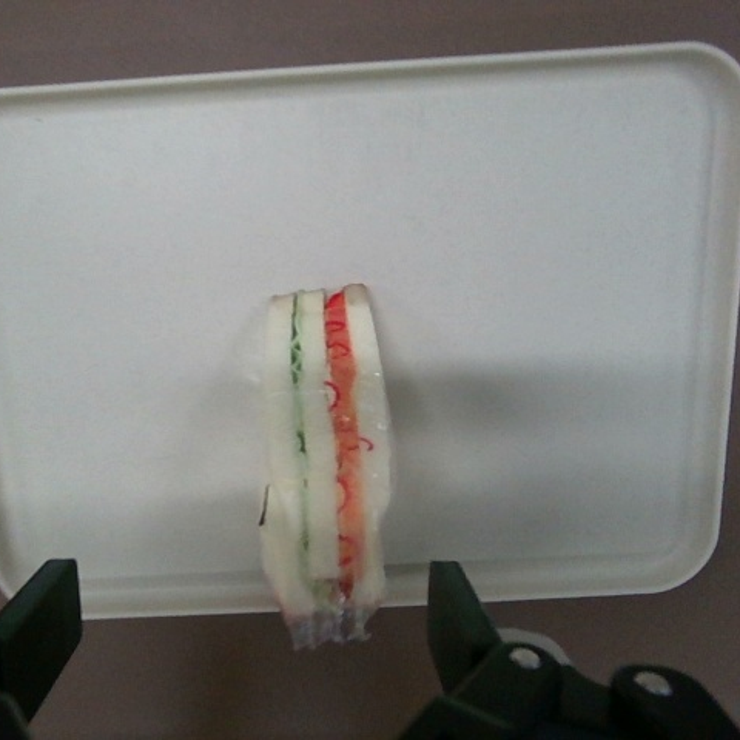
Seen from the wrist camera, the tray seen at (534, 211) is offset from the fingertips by 12.3 cm to the right.
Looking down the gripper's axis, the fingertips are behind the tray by 13.9 cm.
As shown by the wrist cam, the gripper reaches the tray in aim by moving up.
